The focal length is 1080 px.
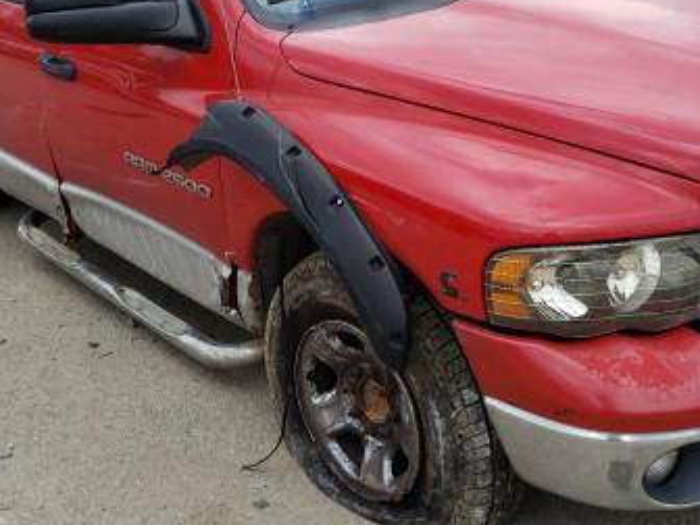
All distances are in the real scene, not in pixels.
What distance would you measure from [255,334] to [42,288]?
1821mm

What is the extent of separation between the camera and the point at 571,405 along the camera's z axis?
7.56ft

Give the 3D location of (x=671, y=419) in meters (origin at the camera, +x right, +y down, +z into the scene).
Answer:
(0.67, 0.33, 2.27)

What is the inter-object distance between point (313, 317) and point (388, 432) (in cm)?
37

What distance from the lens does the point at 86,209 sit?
161 inches

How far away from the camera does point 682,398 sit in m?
2.26

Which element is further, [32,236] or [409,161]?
[32,236]

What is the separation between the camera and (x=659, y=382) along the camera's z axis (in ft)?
7.45

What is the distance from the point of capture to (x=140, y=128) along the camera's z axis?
11.4ft

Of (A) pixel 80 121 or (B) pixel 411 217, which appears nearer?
(B) pixel 411 217

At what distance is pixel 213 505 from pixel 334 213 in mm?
1060

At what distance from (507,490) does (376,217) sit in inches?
30.3

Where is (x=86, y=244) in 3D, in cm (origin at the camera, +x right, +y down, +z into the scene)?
(-123, -9, 512)

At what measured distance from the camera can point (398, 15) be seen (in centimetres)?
296

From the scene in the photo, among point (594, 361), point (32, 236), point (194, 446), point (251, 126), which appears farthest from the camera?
point (32, 236)

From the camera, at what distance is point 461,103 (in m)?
2.53

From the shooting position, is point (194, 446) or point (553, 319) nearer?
point (553, 319)

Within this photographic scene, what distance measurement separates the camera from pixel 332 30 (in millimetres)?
2928

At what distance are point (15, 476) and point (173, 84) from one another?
4.22 feet

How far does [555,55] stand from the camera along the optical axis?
8.60 ft

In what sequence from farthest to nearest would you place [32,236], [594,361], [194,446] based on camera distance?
[32,236]
[194,446]
[594,361]

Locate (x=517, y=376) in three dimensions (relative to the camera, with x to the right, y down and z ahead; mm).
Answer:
(367, 246, 2373)

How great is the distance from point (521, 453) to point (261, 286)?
1.06 m
